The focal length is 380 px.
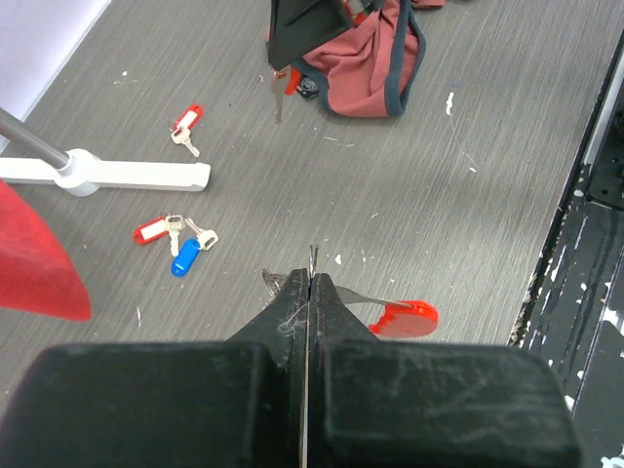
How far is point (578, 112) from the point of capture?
434mm

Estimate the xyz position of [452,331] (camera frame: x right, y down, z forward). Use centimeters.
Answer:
(14.3, 9.7, 38.7)

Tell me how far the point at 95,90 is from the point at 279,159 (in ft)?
1.015

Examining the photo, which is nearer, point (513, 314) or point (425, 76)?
point (513, 314)

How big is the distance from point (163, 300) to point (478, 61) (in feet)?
1.576

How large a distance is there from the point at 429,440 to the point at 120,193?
0.534 m

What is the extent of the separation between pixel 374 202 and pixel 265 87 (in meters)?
0.219

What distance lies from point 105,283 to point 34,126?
10.99 inches

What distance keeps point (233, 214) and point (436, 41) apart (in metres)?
0.342

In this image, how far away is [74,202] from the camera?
499 millimetres

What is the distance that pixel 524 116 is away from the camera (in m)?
0.443

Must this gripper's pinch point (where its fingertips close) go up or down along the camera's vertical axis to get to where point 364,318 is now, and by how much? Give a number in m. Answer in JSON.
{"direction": "down", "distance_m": 0.071}

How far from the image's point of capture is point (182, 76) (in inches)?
21.01

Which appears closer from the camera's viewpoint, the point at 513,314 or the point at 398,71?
the point at 513,314

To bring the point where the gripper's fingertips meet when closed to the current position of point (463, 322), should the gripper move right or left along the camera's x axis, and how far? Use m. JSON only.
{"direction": "right", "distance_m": 0.157}

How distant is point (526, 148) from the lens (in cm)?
43.1

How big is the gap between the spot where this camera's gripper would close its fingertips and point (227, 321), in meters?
0.300

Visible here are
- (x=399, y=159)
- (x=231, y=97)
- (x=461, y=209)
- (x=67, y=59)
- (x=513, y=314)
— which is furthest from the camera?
(x=67, y=59)

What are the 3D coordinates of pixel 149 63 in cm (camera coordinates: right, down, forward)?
(-23.6, -24.9, 55.0)

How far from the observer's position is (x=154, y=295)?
446mm

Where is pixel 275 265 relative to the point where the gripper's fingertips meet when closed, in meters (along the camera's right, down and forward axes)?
(-0.039, 0.017, 0.285)

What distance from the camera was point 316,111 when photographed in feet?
1.593

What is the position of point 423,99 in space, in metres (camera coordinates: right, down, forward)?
(0.137, -0.167, 0.468)

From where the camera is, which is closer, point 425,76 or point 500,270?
point 500,270

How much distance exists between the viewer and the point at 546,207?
40.9cm

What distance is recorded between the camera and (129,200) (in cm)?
48.8

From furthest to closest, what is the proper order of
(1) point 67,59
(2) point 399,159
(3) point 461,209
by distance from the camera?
(1) point 67,59, (2) point 399,159, (3) point 461,209
